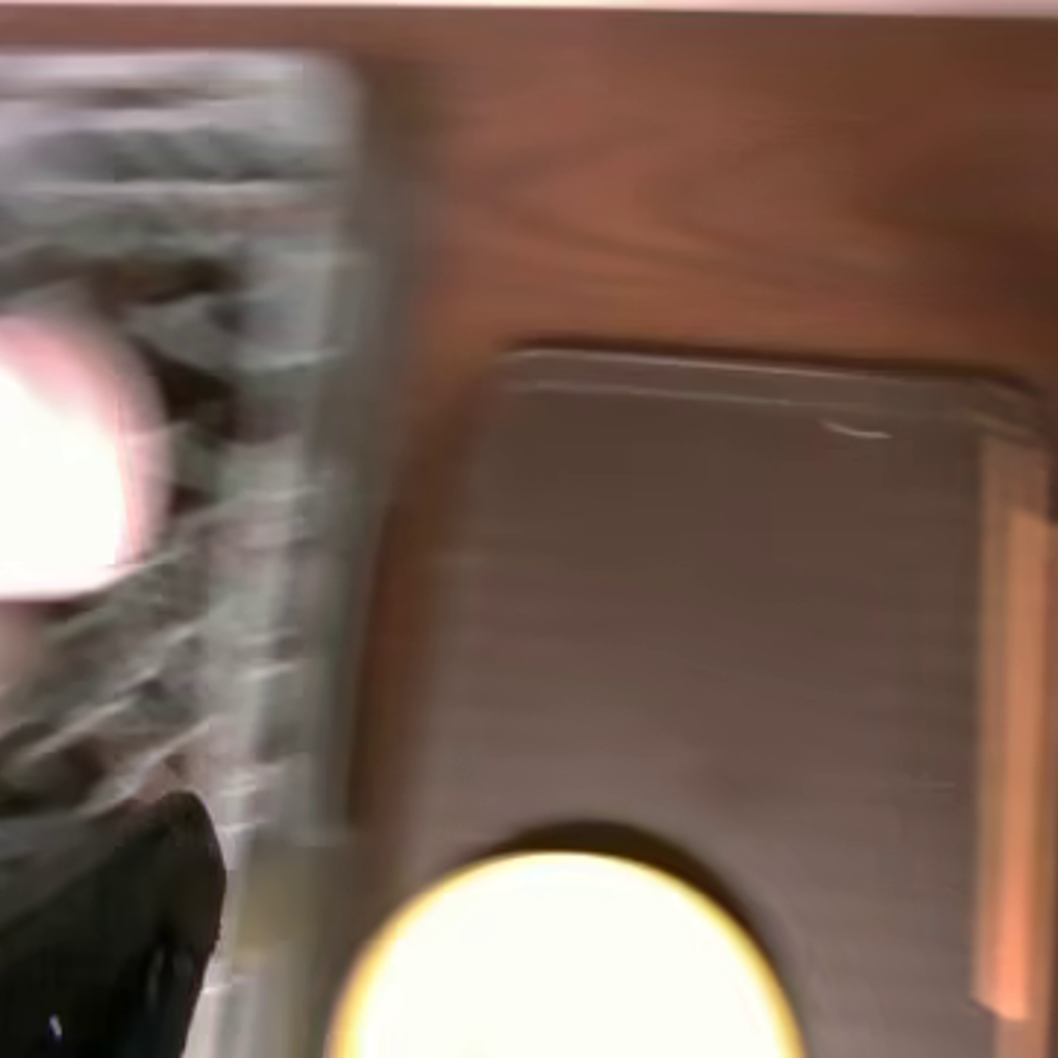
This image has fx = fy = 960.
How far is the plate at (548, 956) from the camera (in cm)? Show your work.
Physical size ≈ 17.4 cm
Edge pixels: (362, 953), (762, 953)
Size in pixels = 762 − 362 = 400 px
Depth = focal length × physical size / size in pixels = 960 × 17.4 / 400 = 41.8 cm
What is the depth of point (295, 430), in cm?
37.5
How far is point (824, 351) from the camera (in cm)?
44.9
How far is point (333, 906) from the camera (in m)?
0.41
